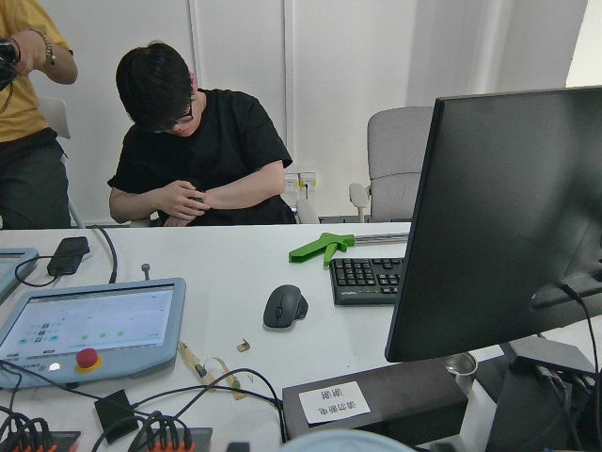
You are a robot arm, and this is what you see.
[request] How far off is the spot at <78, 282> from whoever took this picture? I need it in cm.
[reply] Approx. 87.8 centimetres.
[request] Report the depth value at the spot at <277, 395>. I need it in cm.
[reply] Approx. 64.2 centimetres.
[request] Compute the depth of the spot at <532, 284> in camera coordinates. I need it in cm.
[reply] Approx. 50.2 centimetres.
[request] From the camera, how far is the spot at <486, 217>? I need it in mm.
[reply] Approx. 424 millimetres.
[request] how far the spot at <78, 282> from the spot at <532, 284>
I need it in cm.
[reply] Approx. 81.2 centimetres.
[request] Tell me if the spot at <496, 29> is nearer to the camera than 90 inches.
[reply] Yes.
